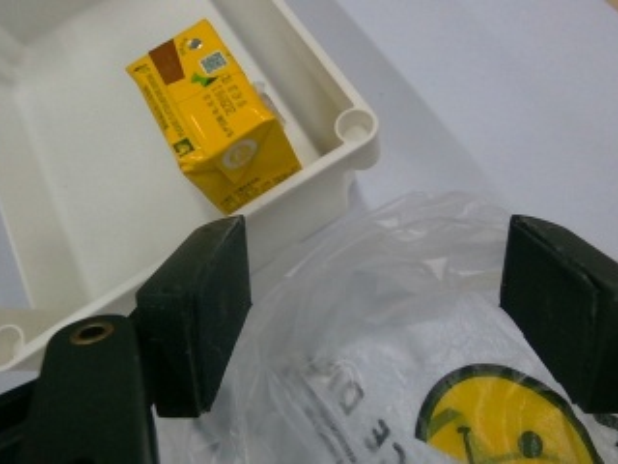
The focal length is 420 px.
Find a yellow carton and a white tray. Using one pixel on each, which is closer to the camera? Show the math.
Yellow carton: at (221, 128), depth ~ 15.4 cm
White tray: at (101, 205), depth ~ 27.9 cm
Depths: 15.4 < 27.9
Answer: yellow carton
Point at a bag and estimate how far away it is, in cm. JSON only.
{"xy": [385, 372], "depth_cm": 21.9}
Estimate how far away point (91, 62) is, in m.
0.32
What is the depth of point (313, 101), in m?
0.26
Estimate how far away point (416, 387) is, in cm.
21.5
